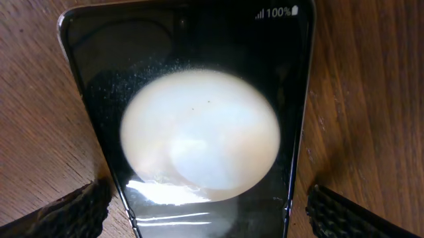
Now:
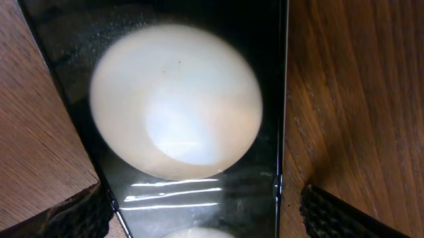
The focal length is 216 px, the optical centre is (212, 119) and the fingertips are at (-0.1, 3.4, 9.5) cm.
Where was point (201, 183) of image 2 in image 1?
[216, 203]
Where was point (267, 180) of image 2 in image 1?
[278, 204]
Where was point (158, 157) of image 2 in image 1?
[179, 180]
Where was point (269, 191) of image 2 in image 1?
[279, 214]
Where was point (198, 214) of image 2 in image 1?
[211, 232]
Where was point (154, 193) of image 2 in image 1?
[171, 212]
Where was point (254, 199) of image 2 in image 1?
[265, 220]
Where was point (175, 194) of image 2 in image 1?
[192, 213]
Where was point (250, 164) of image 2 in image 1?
[263, 189]
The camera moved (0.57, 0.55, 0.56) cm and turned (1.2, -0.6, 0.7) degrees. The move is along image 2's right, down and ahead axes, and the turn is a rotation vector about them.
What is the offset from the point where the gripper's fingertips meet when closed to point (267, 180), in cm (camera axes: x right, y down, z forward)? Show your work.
Match in image 1: (278, 204)
Lens distortion: too large to triangulate
Depth ≈ 8.8 cm
Right of the camera = (x - centre x) × depth / focal length = (267 - 212) × 8.8 / 216 = 2.2 cm
Down from the camera = (y - centre y) × depth / focal length = (180 - 119) × 8.8 / 216 = 2.5 cm
From the fingertips = (right, down, depth) - fingertips = (2.2, 2.5, 8.8) - (-0.1, 3.4, 9.5) = (2.3, -0.9, -0.7) cm
Would closing now pinch that exact spot? maybe
